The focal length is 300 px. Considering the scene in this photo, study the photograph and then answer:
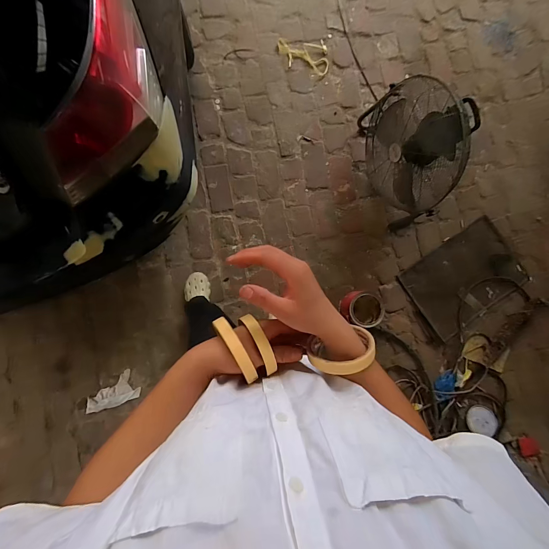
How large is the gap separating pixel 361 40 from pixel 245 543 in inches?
75.66

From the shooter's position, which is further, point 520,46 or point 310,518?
point 520,46

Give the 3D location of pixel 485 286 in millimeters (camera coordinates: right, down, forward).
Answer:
(1068, 62, 1547)

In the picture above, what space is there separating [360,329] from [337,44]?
5.348 ft

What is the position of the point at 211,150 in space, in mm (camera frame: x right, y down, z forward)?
(-300, -586, 1439)

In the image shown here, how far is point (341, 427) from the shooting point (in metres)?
0.265

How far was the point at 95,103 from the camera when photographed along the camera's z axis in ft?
1.870

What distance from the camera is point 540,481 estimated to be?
4.868 feet

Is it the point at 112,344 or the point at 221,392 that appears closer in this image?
the point at 221,392

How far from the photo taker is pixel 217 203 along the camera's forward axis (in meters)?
1.447

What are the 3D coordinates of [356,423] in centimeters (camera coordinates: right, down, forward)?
(7.3, 13.3, 27.3)

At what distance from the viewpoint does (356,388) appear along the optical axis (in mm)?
366

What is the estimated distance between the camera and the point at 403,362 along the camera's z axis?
1466 mm

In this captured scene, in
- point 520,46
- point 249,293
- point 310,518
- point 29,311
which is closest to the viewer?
point 310,518

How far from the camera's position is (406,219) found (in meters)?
1.445

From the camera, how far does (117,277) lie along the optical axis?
1.422 meters

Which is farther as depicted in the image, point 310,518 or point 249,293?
point 249,293

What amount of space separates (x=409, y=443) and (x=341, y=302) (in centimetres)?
120.2

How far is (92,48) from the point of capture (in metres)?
0.526

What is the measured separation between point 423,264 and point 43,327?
1902 millimetres

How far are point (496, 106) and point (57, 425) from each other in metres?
2.639

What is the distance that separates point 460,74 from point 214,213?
144.2 cm

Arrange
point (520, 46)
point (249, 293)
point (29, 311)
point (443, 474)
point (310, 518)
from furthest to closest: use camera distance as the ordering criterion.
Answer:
point (520, 46) → point (29, 311) → point (249, 293) → point (443, 474) → point (310, 518)
